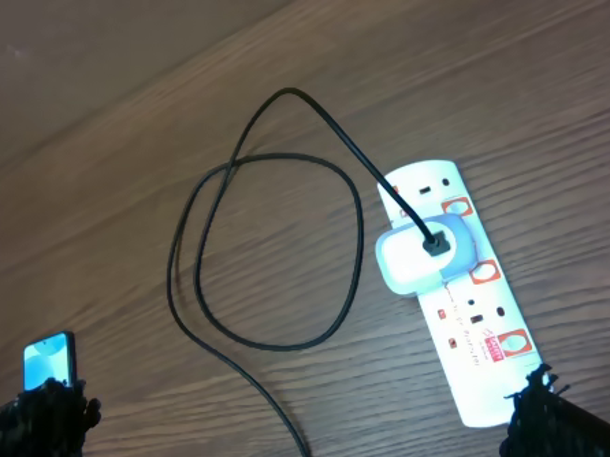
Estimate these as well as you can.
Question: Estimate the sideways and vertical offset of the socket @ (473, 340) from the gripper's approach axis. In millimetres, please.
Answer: right: 123 millimetres, down: 124 millimetres

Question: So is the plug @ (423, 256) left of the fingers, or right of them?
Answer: right

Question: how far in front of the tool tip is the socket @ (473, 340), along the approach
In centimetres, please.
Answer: about 19 centimetres

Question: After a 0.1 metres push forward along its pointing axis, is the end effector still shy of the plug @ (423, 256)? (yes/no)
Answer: yes

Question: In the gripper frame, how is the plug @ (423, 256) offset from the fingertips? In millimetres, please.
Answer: right: 86 millimetres, down: 68 millimetres, forward: 213 millimetres

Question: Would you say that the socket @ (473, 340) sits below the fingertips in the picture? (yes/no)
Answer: no

